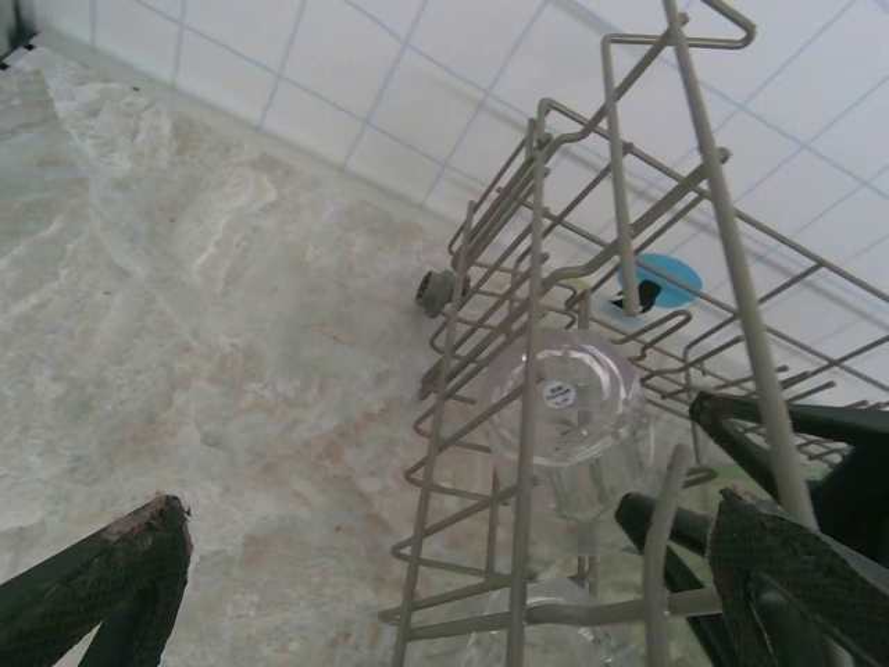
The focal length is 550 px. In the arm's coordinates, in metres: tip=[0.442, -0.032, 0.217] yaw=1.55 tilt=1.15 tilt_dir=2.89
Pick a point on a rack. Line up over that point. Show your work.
Rack: pixel (489, 291)
Going straight down, the gripper lands at: (242, 641)
Gap right in the image ≈ 0.140 m
Gap up in the image ≈ 0.253 m
Image right, in the arm's axes = (cos(yaw), sin(yaw)) = (cos(1.55), sin(1.55)) = (0.021, 1.000)
Image up, in the arm's axes = (-sin(yaw), cos(yaw)) = (-1.000, 0.021)
Move = gap right · image right + gap up · image up = 0.140 · (0.021, 1.000) + 0.253 · (-1.000, 0.021) = (-0.250, 0.145) m
Target = tip + move = (0.442, -0.032) + (-0.250, 0.145) = (0.192, 0.113) m
Distance to move = √((-0.250)² + 0.145²) = 0.289 m
Lined up before the move (within 0.02 m)? 0.289 ≥ 0.02, so no
